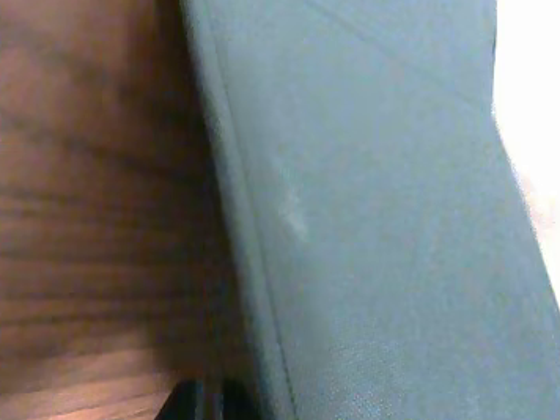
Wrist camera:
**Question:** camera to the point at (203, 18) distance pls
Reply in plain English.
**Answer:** In this image, the depth of the point at (203, 18) is roughly 11.0 cm.

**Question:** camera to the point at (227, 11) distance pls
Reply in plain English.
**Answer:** In this image, the depth of the point at (227, 11) is roughly 11.7 cm.

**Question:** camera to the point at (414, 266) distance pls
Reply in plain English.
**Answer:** In this image, the depth of the point at (414, 266) is roughly 15.7 cm.

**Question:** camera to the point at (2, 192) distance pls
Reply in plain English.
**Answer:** In this image, the depth of the point at (2, 192) is roughly 8.3 cm.

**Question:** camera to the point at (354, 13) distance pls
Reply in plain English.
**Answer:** In this image, the depth of the point at (354, 13) is roughly 16.7 cm.

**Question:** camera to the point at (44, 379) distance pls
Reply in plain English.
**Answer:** In this image, the depth of the point at (44, 379) is roughly 9.3 cm.

